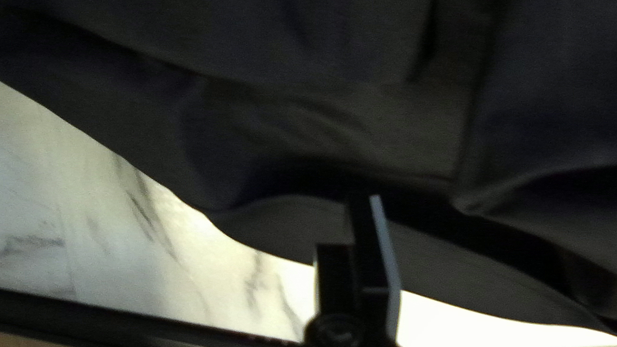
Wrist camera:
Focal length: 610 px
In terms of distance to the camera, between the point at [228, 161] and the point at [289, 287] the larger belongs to the point at [289, 287].
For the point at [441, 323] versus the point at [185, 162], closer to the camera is the point at [185, 162].
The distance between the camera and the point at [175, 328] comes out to 12.3 inches.
